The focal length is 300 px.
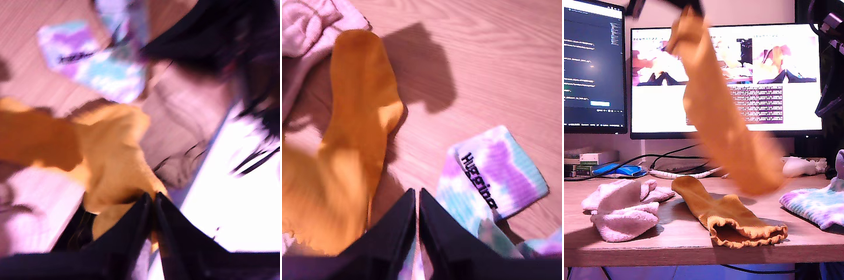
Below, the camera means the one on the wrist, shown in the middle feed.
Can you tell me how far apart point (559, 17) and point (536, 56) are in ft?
0.198

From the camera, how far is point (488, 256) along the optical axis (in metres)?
0.078

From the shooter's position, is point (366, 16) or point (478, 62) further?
point (366, 16)

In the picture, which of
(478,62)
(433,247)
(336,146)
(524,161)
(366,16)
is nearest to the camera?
(433,247)

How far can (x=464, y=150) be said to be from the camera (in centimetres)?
26.6

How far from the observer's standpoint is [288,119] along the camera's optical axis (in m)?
0.323

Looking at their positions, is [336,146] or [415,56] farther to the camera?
[415,56]

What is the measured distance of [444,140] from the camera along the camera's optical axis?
0.288m

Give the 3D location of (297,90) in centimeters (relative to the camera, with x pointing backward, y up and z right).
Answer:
(-32.9, 5.5, -13.9)

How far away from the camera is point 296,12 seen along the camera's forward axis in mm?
363

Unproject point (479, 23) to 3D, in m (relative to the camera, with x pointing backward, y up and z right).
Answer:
(-0.344, 0.134, 0.067)

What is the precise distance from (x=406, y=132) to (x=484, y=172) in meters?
0.088

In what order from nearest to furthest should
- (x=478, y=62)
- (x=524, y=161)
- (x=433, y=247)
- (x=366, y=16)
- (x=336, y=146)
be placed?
(x=433, y=247), (x=524, y=161), (x=336, y=146), (x=478, y=62), (x=366, y=16)

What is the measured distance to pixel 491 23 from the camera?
1.122 feet

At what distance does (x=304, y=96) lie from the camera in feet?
1.093

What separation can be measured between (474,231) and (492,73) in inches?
6.64

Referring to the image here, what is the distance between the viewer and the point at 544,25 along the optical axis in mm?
331

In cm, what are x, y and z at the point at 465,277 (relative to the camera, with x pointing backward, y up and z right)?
(-5.8, -2.6, 0.8)

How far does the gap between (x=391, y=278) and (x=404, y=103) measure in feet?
0.815

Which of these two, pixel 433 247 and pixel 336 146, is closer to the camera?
pixel 433 247

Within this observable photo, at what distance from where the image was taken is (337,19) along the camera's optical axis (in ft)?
1.172

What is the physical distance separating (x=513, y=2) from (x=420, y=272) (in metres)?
0.309

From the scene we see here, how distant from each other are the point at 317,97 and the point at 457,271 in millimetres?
303
